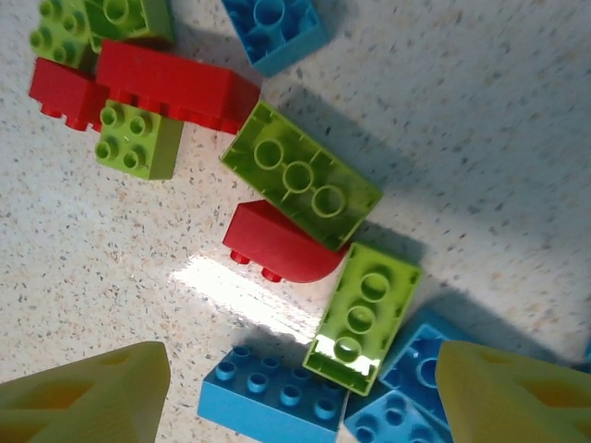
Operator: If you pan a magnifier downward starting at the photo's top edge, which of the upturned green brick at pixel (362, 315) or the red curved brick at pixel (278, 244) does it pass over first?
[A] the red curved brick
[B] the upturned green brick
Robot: A
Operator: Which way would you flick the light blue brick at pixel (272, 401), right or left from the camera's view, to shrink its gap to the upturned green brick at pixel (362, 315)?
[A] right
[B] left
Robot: A
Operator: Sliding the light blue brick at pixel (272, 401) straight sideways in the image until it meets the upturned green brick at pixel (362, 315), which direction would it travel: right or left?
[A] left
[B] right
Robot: B
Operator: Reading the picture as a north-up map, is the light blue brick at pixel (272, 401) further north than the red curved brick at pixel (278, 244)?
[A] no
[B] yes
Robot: A
